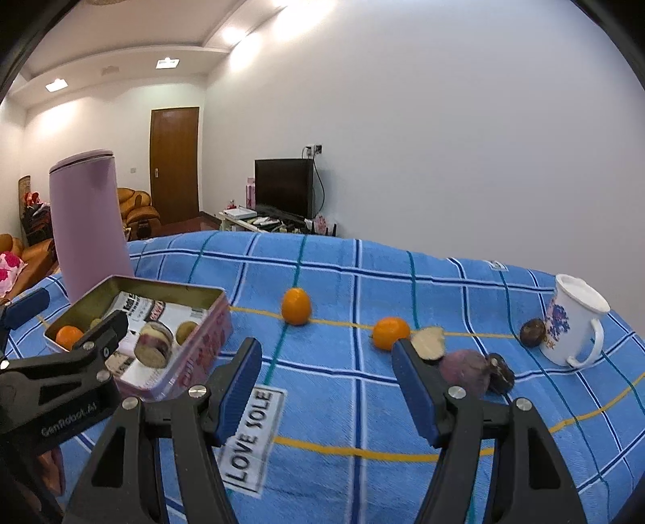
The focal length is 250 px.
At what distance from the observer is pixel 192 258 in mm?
343

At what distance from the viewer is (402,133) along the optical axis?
1203 mm

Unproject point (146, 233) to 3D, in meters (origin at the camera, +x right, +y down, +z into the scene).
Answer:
(-2.301, -0.576, 2.561)

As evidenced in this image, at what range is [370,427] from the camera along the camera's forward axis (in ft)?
0.527

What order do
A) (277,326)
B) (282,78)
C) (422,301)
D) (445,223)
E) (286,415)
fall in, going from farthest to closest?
(282,78) → (445,223) → (422,301) → (277,326) → (286,415)

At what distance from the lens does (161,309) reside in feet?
0.880

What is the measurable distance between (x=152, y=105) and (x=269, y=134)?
109.63 inches

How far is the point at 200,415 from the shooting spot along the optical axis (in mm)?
65

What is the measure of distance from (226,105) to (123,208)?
203.8 centimetres

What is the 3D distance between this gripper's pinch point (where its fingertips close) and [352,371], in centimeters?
10.4

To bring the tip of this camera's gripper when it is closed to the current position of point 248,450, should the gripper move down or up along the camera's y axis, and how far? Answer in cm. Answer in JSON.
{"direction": "down", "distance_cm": 8.3}

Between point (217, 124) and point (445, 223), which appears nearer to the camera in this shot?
point (445, 223)

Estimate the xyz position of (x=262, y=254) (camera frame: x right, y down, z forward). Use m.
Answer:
(-0.091, -0.034, 0.348)

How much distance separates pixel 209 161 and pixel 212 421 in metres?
4.205

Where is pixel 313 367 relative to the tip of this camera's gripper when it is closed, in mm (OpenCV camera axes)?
(-12, 47, 92)

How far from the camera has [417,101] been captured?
1.054 m

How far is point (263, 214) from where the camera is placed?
7.095 ft

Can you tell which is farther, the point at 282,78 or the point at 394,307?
the point at 282,78

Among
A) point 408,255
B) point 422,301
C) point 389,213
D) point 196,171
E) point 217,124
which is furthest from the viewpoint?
point 196,171

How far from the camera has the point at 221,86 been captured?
8.525 feet

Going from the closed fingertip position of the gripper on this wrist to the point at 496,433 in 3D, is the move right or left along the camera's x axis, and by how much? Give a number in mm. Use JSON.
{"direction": "right", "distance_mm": 58}

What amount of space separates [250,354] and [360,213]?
62.10 inches

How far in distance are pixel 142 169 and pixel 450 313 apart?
452.4cm

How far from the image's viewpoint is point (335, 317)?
0.299 m

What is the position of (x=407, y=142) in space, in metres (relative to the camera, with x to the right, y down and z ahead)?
(0.465, -0.766, 1.199)

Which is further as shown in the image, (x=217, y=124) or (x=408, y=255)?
(x=217, y=124)

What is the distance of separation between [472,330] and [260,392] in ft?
0.870
